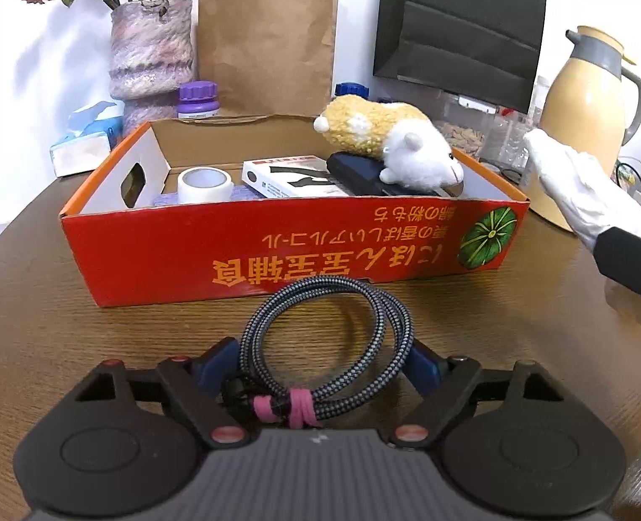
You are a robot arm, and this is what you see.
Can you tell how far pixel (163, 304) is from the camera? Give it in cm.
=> 18.2 cm
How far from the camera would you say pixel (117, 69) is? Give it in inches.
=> 11.9 in
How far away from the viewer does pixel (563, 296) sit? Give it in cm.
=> 23.2 cm
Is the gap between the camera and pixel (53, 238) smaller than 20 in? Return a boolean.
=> true
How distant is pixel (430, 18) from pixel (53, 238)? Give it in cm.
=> 53.7 cm
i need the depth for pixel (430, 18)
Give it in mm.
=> 326 mm
